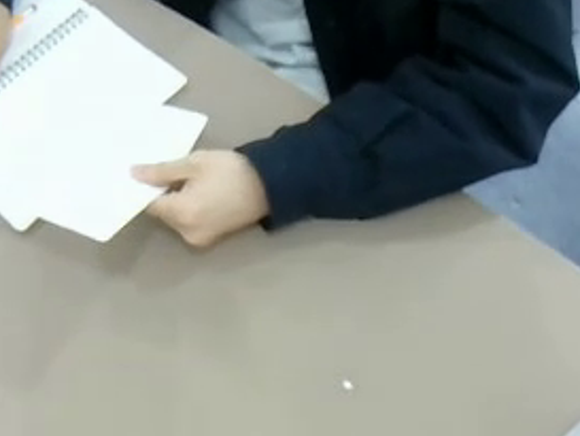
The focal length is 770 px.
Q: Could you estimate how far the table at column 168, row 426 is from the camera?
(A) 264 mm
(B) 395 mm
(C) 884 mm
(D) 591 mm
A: D
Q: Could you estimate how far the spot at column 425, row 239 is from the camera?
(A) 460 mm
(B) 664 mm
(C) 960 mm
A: B
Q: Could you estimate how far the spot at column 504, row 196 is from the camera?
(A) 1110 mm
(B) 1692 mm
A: B
